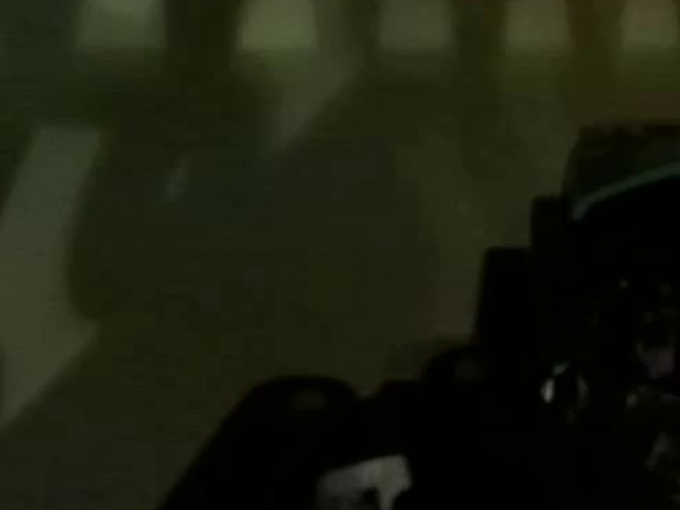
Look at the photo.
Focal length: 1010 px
What depth would a depth sensor at the camera report for the spot at x=243, y=89? Answer: 31.4 centimeters
Range to the spot at x=503, y=180? Answer: 33.3 centimeters
Find out if the spot at x=465, y=47 is farther than 54 centimeters from the camera Answer: nope
How far does the spot at x=492, y=77 lie from the point of view of this shot? Answer: 33.0 centimeters
Find the real distance, not the image one, between the spot at x=243, y=89 and the spot at x=492, y=77. Answer: 8.1 centimeters
